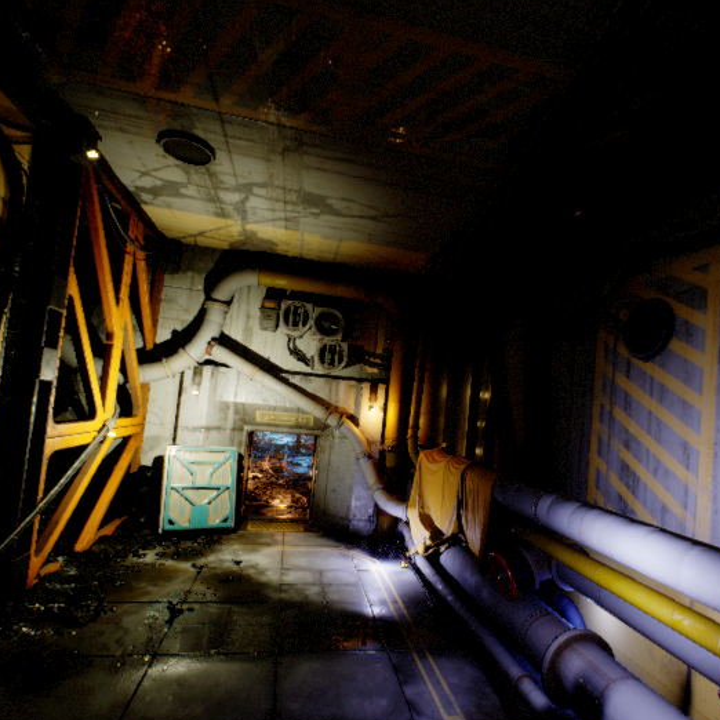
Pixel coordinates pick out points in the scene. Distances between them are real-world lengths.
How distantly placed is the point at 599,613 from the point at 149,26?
921cm

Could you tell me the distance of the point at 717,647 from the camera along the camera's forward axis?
3.27 meters

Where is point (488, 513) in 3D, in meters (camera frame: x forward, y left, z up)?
(7.45, -2.26, -2.70)

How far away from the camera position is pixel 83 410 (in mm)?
11223

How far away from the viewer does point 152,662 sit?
5362mm

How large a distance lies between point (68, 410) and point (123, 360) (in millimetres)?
1722

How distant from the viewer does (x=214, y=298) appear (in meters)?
11.3

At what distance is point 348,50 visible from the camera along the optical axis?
4.98 meters

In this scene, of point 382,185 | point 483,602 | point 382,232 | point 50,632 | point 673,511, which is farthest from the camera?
point 382,232

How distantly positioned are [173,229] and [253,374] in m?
3.90

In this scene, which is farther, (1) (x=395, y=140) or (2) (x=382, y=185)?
(2) (x=382, y=185)

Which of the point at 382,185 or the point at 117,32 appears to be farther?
the point at 382,185

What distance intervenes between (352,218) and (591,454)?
6.29 meters

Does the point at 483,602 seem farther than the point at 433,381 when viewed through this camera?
No

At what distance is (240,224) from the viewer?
10.2 metres

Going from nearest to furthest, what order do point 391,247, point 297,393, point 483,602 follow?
point 483,602 → point 391,247 → point 297,393

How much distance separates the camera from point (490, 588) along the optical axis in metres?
6.82

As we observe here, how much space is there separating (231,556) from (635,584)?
763 centimetres

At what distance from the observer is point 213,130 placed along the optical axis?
6778mm

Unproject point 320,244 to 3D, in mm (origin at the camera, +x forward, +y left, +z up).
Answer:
(10889, 919, 2741)

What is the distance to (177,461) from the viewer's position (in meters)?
10.6

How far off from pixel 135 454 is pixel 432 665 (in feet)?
28.3

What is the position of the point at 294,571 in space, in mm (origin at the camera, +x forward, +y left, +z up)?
(8589, 1283, -4204)
